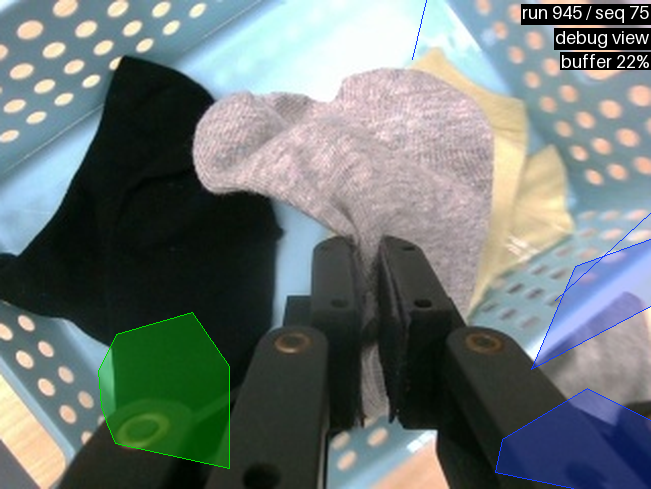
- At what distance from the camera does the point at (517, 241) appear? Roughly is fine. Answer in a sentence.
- The camera depth at the point at (517, 241) is 22 cm.
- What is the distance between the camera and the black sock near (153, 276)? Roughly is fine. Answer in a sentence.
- The black sock near (153, 276) appears at a camera distance of 21 cm.
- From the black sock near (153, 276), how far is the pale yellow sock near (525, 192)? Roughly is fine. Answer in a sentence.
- The black sock near (153, 276) and the pale yellow sock near (525, 192) sit about 19 cm from each other.
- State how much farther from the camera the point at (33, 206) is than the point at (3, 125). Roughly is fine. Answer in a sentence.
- The extra depth of the point at (33, 206) over the point at (3, 125) is 3 cm.
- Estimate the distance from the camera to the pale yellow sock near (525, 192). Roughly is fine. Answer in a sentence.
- As far as I can tell, the pale yellow sock near (525, 192) is 23 cm from the camera.
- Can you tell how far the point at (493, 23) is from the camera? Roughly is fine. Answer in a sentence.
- As far as I can tell, the point at (493, 23) is 22 cm from the camera.
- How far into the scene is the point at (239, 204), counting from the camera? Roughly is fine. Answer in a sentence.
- The image puts the point at (239, 204) at a depth of 22 cm.
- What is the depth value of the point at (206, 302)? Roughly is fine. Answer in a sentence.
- The depth of the point at (206, 302) is 22 cm.
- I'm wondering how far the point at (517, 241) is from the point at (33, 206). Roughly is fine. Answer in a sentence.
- In the real scene, the point at (33, 206) and the point at (517, 241) are separated by 24 cm, point to point.
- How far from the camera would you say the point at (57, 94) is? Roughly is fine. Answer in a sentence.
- The image puts the point at (57, 94) at a depth of 20 cm.
